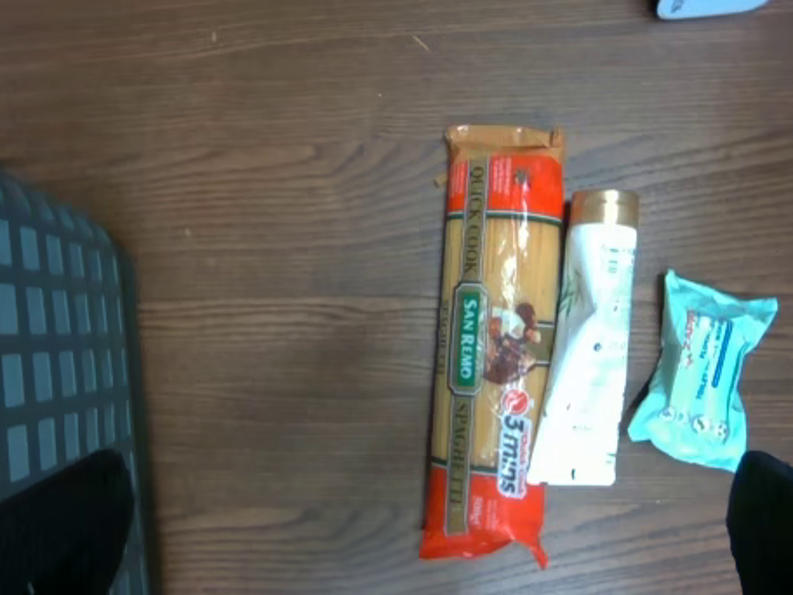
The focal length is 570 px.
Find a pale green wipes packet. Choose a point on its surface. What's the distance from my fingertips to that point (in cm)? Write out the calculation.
Where the fingertips would meet: at (415, 483), depth ≈ 9.5 cm
Pale green wipes packet: at (691, 420), depth ≈ 39.5 cm
Forward = object depth - fingertip depth = 39.5 - 9.5 = 30.0 cm
Right of the fingertips ≈ 19.1 cm
Down from the fingertips ≈ 6.3 cm
Distance = √(forward² + right² + down²) = √(30.0² + 19.1² + 6.3²) = 36.1 cm
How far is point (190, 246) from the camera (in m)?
0.456
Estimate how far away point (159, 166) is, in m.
0.463
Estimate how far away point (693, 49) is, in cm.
44.6
